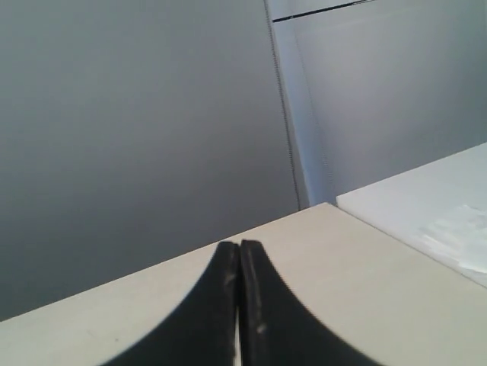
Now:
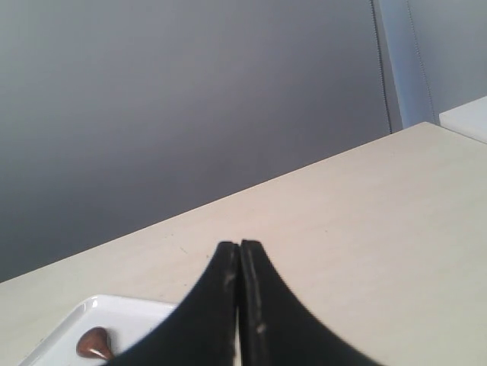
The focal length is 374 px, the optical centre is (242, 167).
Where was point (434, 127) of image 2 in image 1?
[333, 208]
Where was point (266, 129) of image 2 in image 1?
[185, 200]
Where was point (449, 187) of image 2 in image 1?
[344, 267]
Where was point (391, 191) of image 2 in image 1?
[297, 269]
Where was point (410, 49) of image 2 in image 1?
[313, 135]
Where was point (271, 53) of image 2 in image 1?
[192, 130]
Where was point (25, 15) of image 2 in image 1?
out of view
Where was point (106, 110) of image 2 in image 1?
[13, 176]
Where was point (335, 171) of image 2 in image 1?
hidden
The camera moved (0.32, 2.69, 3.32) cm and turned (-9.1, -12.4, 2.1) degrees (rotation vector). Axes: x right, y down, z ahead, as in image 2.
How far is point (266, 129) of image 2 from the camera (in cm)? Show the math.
In image 1: (185, 200)
Lens distortion: small
Corrected for the turn = (185, 200) rotated by (9.1, 12.4, -2.1) degrees = (267, 141)
Shift in y = 141 - 129 = 12 px
Pixels from centre = 141 - 167 = -26 px
Depth = (focal length × move down - pixels from centre × move ahead) / shift = (374 × 2.69 - (-26) × 3.32) / 12 = (1006.06 - (-86.32)) / 12 = 1092.38 / 12 = 91.0 cm
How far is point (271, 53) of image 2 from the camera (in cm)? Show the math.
In image 1: (192, 130)
Lens distortion: small
Corrected for the turn = (192, 130) rotated by (9.1, 12.4, -2.1) degrees = (271, 69)
Shift in y = 69 - 53 = 16 px
Pixels from centre = 69 - 167 = -98 px
Depth = (focal length × move down - pixels from centre × move ahead) / shift = (374 × 2.69 - (-98) × 3.32) / 16 = (1006.06 - (-325.36)) / 16 = 1331.42 / 16 = 83.2 cm
